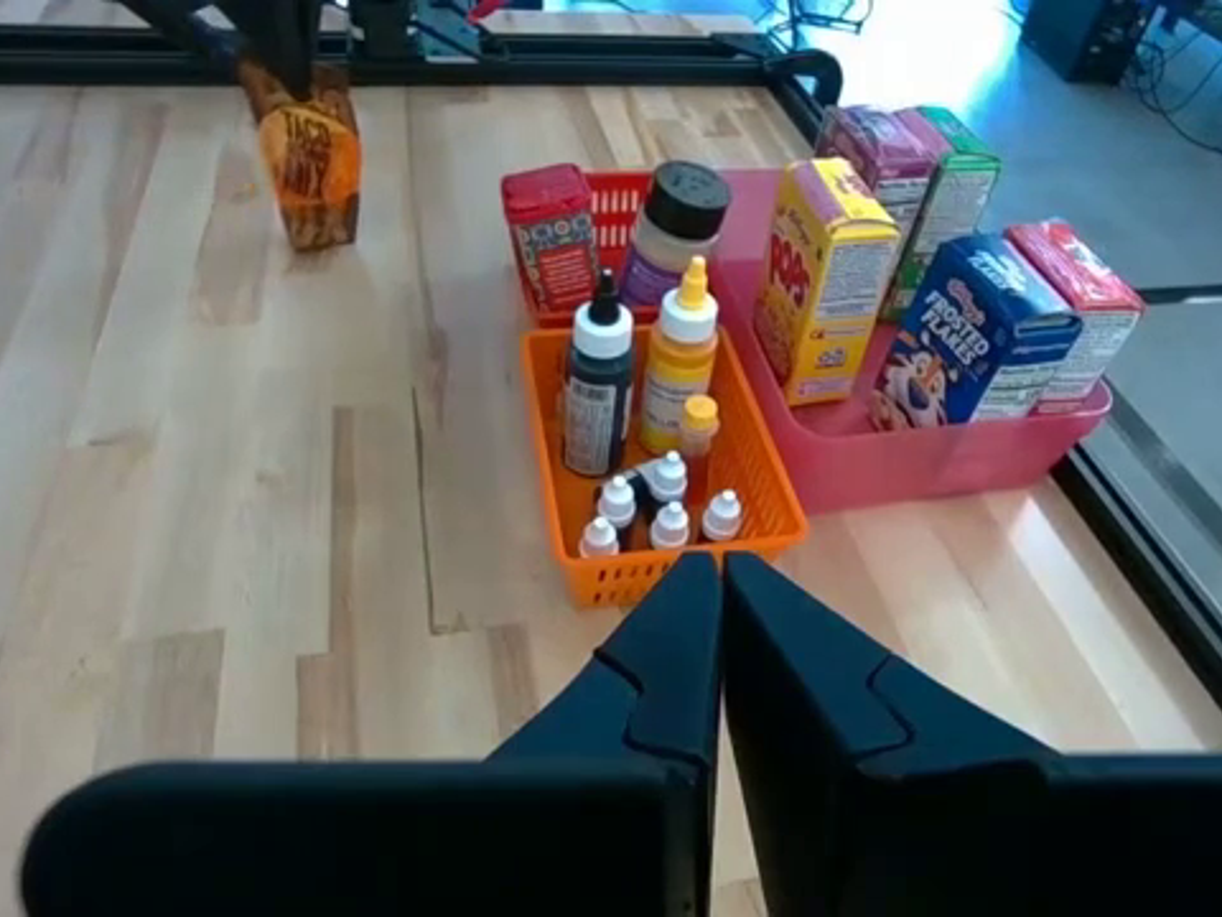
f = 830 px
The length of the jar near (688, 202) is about 0.078 m.
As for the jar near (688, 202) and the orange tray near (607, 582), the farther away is the jar.
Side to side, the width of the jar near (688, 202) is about 0.045 m.
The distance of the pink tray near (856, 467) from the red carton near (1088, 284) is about 0.143 m.
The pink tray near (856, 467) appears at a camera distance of 0.422 m.
